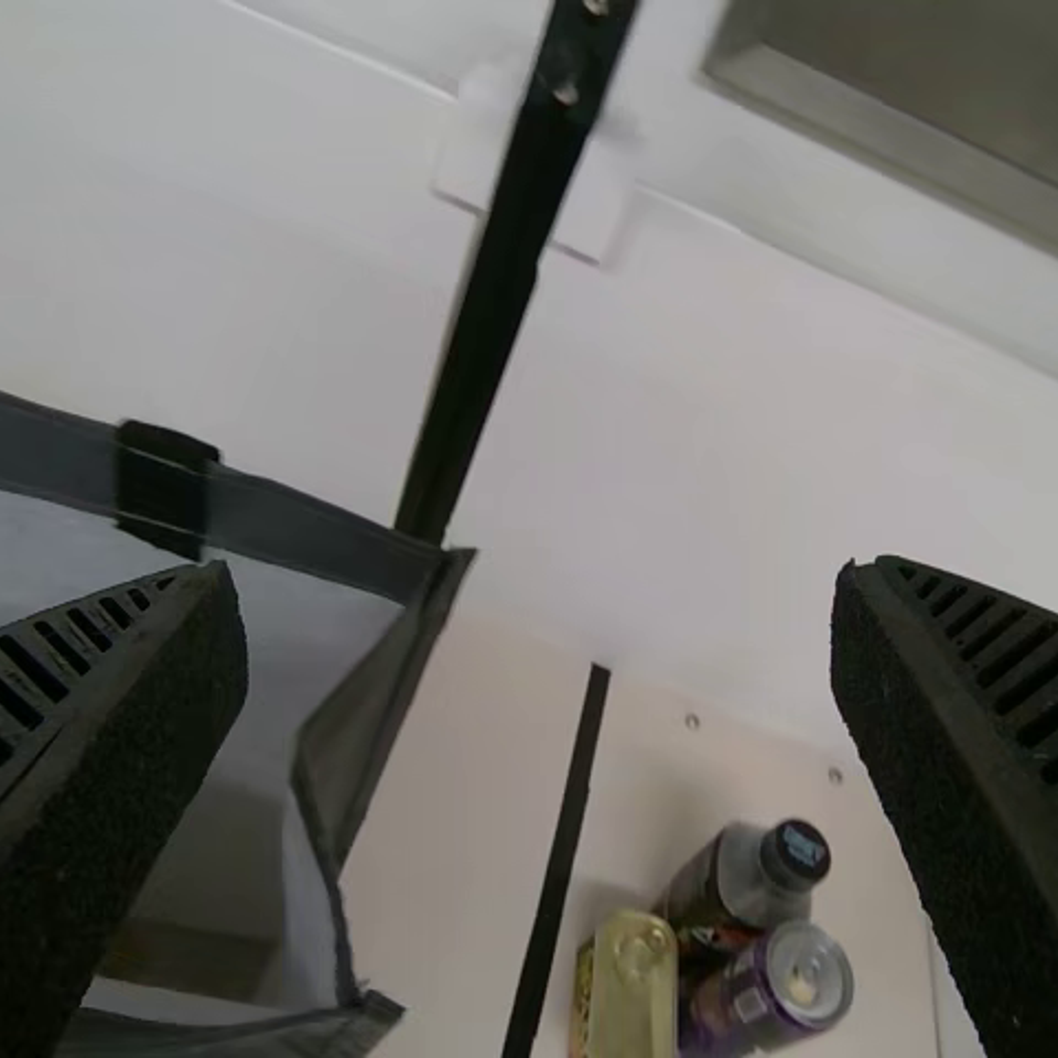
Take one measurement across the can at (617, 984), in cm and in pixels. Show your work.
Physical span ≈ 6.3 cm
Opposite edges: (576, 984), (675, 984)
Span in the image = 675 − 576 = 99 px
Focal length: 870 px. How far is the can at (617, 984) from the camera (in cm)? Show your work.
Distance = focal length × physical span ÷ span in the image = 870 × 6.3 ÷ 99 = 55.4 cm
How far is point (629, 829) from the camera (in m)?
0.665
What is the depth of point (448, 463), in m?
0.626
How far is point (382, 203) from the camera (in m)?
0.499
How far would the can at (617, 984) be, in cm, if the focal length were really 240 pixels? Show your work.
Distance = focal length × physical span ÷ span in the image = 240 × 6.3 ÷ 99 = 15.3 cm
